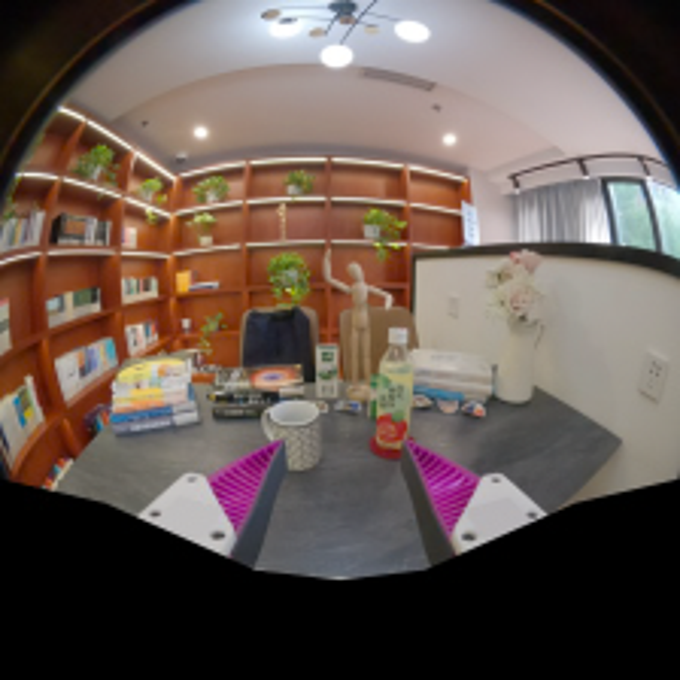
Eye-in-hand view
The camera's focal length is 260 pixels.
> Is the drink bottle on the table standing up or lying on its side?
The bottle is standing upright.
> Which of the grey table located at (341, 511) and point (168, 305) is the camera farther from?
point (168, 305)
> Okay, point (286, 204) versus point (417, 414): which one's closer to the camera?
point (417, 414)
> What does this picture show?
It is a fisheye view of a gripper with purple-lined fingers above a grey table holding various objects, with bookshelves and plants behind.
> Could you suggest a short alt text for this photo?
A gripper reaches over a grey table with a mug, a bottle and books in a room lined with wooden shelves.
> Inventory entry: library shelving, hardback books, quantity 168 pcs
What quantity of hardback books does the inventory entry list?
168 pcs
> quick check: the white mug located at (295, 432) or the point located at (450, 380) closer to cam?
the white mug
